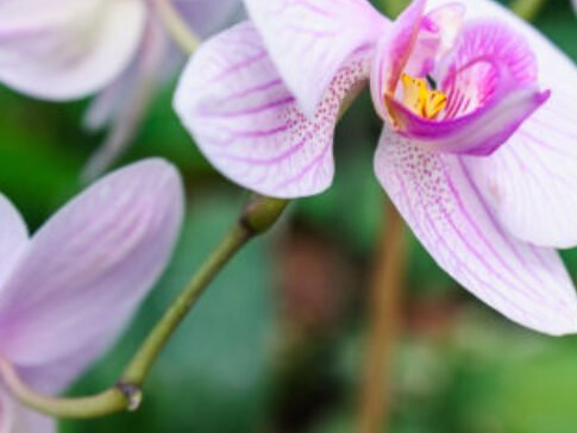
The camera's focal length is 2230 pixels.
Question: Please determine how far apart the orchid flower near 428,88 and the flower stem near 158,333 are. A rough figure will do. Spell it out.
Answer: Six centimetres

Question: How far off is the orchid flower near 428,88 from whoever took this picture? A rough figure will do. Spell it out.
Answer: Thirty-five centimetres

